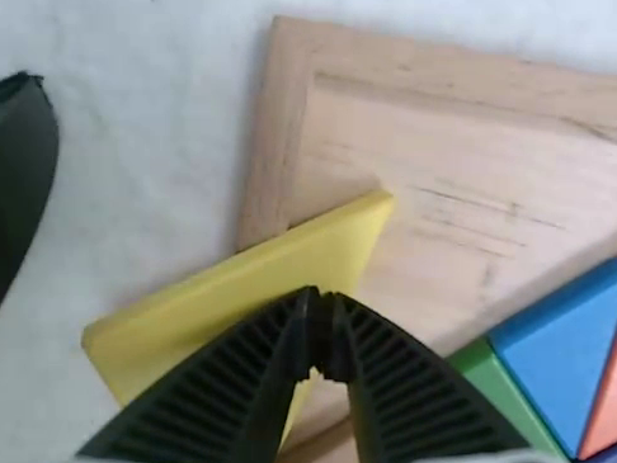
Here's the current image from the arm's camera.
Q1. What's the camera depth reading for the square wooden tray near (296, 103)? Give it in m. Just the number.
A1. 0.112

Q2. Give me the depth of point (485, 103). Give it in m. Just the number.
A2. 0.109

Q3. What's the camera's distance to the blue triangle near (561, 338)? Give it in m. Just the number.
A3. 0.121

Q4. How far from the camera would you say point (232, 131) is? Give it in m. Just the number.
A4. 0.121

